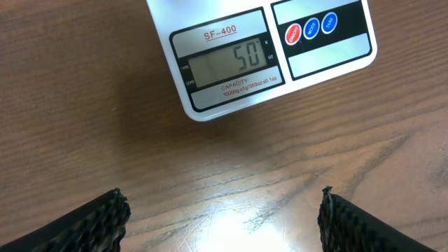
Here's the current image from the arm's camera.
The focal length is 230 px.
### How far are the pincers' tips from the scale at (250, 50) (inches)?
4.2

### To get my fingers lined up with the display, which way and how far do I move sideways (inches)?
right 0.4

### Quick check: fingertips to the display, along the approach axis, how far (inches)?
3.5

